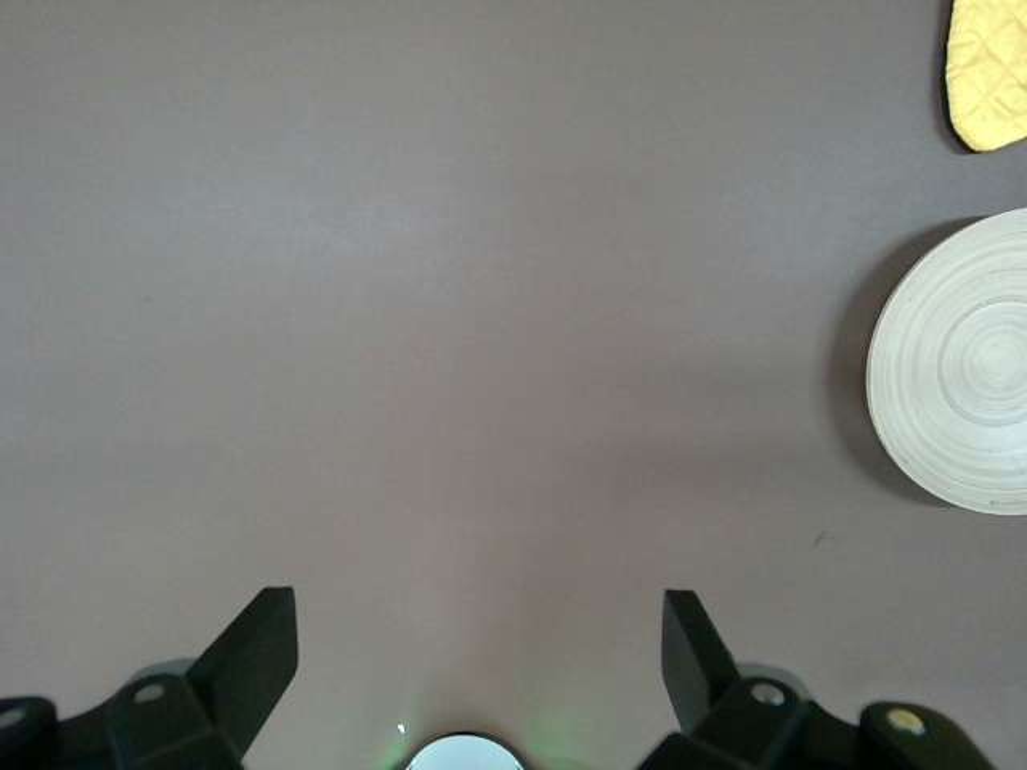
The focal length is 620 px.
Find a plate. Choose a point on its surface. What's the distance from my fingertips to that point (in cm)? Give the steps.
Where the fingertips would meet: pixel (479, 627), depth ≈ 16.4 cm
Plate: pixel (947, 368), depth ≈ 61.2 cm
Ahead = object depth − fingertip depth = 61.2 − 16.4 = 44.8 cm
Right of the fingertips ≈ 43.6 cm
Down from the fingertips ≈ -8.6 cm
Total distance = √(ahead² + right² + down²) = √(44.8² + 43.6² + (-8.6)²) = 63.1 cm
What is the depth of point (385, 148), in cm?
60.9
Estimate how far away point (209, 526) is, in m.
0.679
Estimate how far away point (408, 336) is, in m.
0.640
